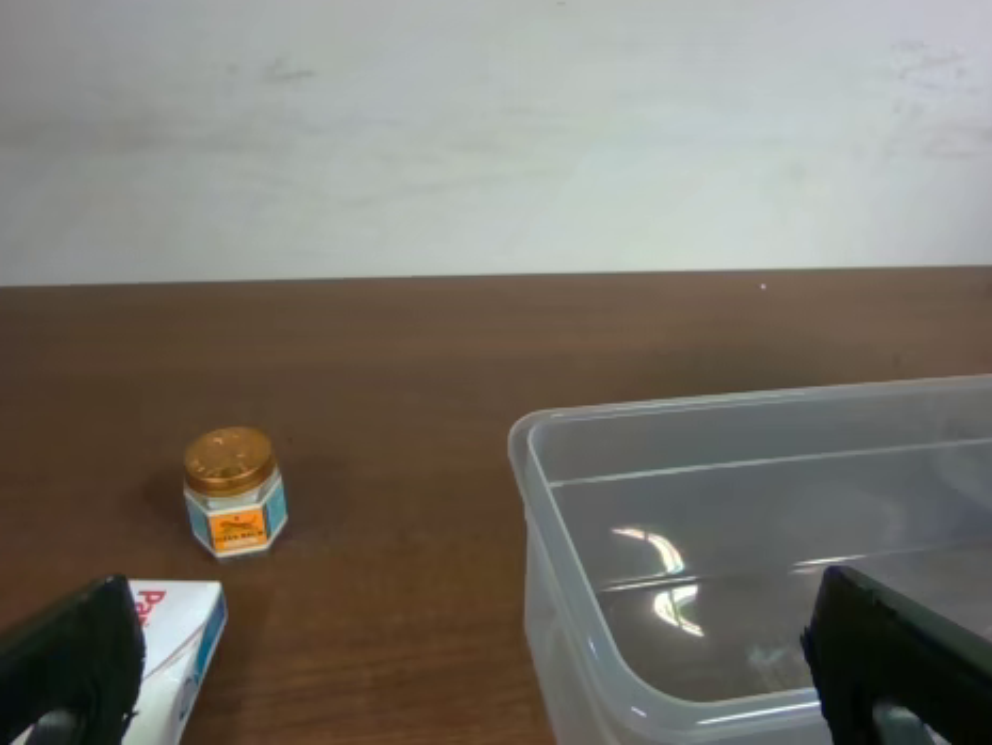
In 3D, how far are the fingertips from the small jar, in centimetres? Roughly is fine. about 24 cm
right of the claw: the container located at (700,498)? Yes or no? yes
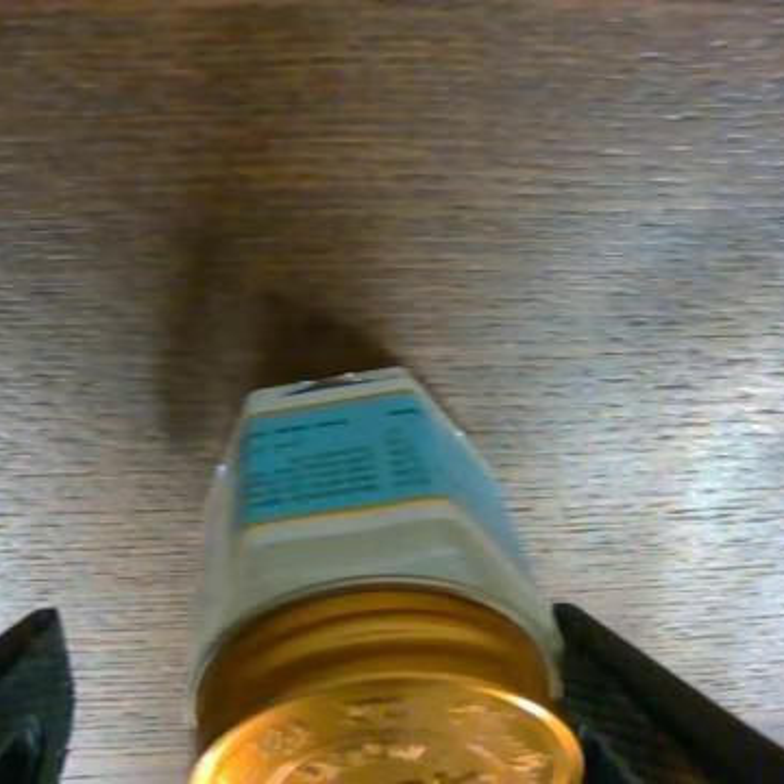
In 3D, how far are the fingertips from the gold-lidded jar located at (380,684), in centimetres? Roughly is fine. about 4 cm
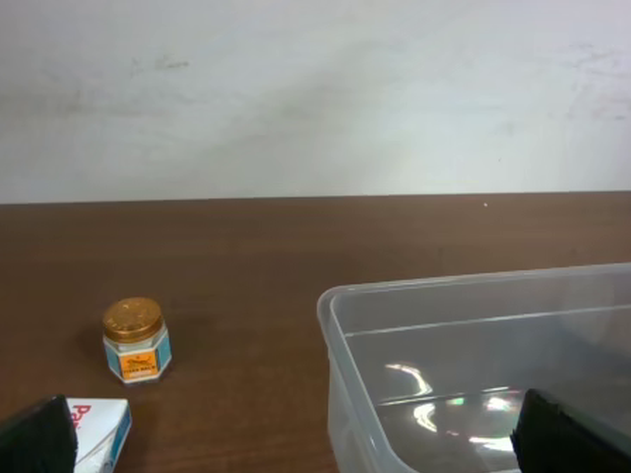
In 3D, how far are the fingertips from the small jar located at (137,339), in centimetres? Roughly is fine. about 24 cm
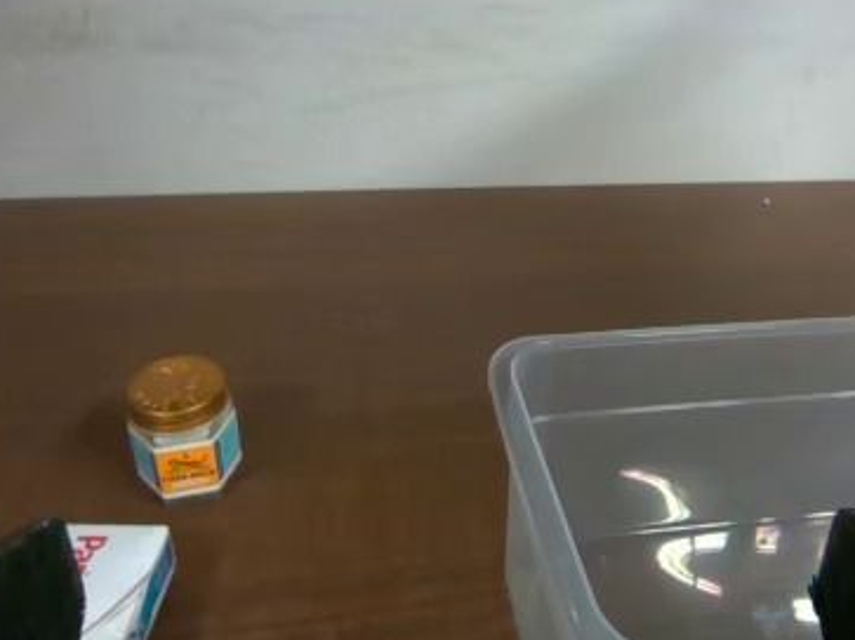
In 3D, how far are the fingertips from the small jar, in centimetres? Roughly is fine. about 24 cm
